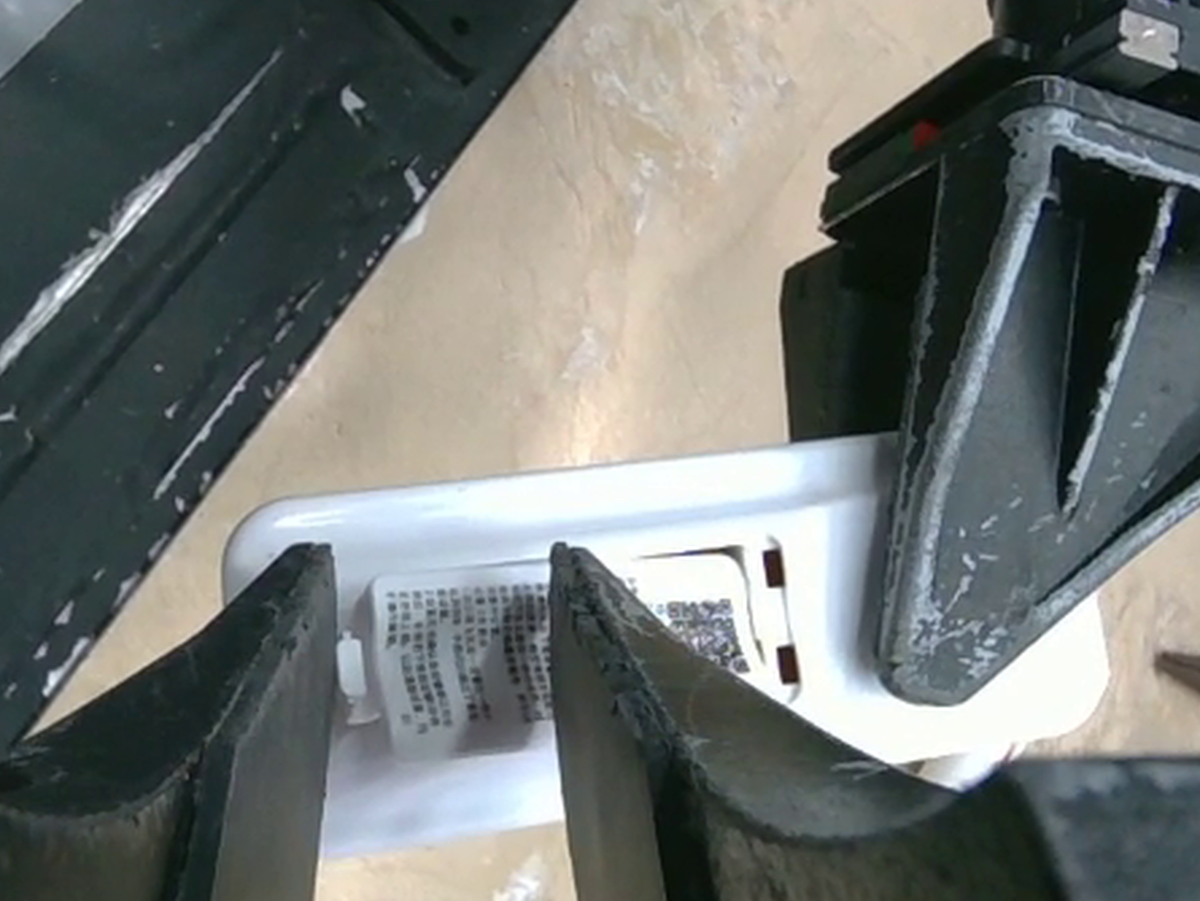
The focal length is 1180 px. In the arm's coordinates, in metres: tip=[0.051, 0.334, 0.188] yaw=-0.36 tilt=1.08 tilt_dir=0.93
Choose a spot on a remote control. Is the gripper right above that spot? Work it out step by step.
Remote control: at (648, 508)
Spot straight below the gripper: (434, 574)
Offset right in the picture ≈ 0.030 m
Offset up in the picture ≈ 0.009 m
Picture right, in the arm's axes = (cos(yaw), sin(yaw)) = (cos(-0.36), sin(-0.36)) = (0.936, -0.352)
Picture up, in the arm's axes = (-sin(yaw), cos(yaw)) = (0.352, 0.936)
Move = offset right × picture right + offset up × picture up = 0.030 × (0.936, -0.352) + 0.009 × (0.352, 0.936) = (0.031, -0.002) m
New position = tip + move = (0.051, 0.334) + (0.031, -0.002) = (0.082, 0.332) m
Distance to move = √(0.031² + (-0.002)²) = 0.031 m
Lined up (within 0.02 m)? 0.031 ≥ 0.02, so no
